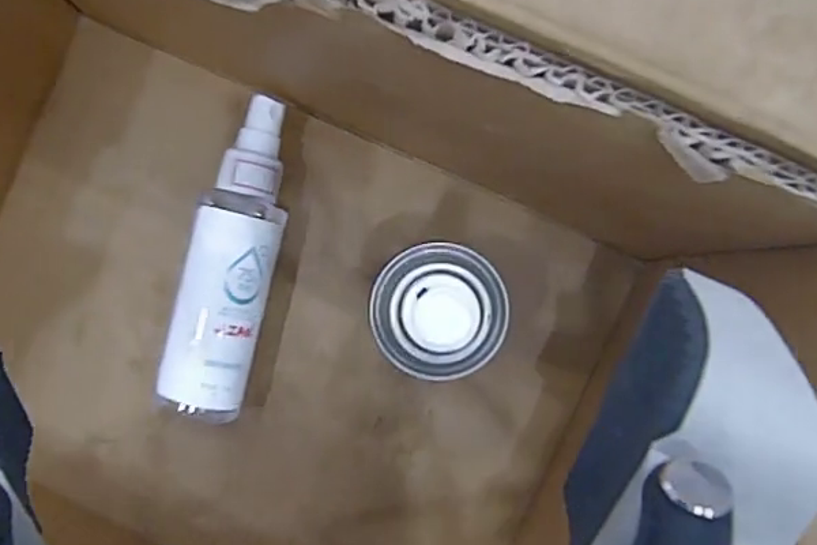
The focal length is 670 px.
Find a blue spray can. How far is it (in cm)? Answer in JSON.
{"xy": [437, 315], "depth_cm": 28.5}
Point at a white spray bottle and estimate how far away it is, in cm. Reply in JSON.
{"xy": [225, 273], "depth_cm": 27.7}
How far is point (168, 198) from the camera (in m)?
0.317
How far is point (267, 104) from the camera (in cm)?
29.1
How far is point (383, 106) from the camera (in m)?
0.241
